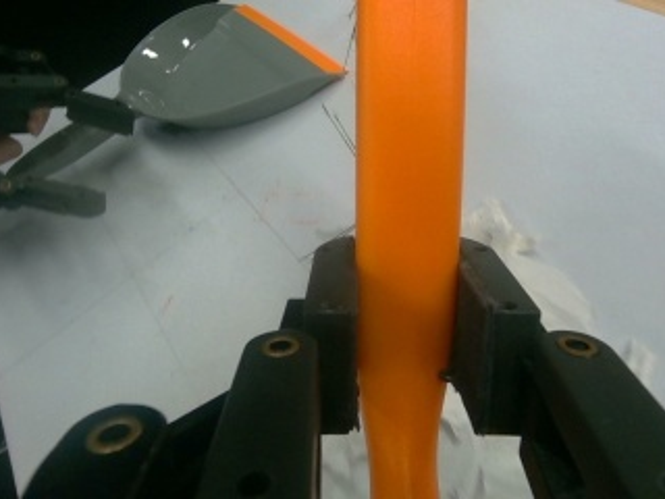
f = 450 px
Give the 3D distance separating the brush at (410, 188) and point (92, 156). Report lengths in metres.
around 0.379 metres

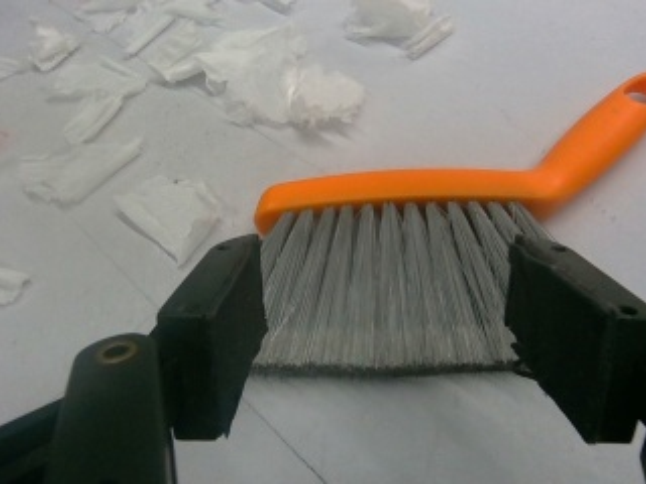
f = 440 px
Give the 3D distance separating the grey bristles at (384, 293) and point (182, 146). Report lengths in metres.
around 0.133 metres

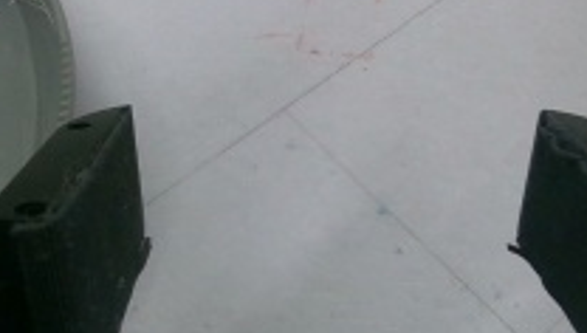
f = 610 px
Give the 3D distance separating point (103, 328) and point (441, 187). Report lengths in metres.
around 0.106 metres

